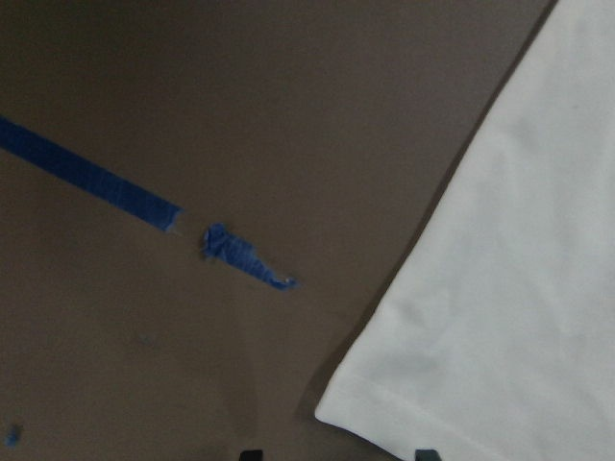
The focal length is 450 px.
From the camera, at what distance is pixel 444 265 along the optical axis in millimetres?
164

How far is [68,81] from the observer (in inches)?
6.09

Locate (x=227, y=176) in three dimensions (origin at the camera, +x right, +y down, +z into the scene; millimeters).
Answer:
(-29, -20, 159)

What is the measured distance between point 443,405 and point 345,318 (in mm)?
50

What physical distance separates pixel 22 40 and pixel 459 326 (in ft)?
0.608

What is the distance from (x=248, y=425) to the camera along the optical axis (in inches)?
6.54

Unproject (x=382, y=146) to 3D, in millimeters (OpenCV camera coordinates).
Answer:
(27, -31, 160)

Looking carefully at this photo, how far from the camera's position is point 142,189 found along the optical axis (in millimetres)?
158

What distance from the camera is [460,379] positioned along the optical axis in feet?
0.550

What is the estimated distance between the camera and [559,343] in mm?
167

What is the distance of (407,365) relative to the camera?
0.166 metres

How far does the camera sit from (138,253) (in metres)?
0.160

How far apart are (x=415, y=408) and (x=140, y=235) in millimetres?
120

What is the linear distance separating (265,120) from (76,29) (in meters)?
0.072

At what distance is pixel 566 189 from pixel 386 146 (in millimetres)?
68

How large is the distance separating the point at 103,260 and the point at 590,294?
0.587 feet

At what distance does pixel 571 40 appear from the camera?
6.28 inches

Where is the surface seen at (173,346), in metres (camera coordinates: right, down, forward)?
(-0.049, 0.041, 0.163)
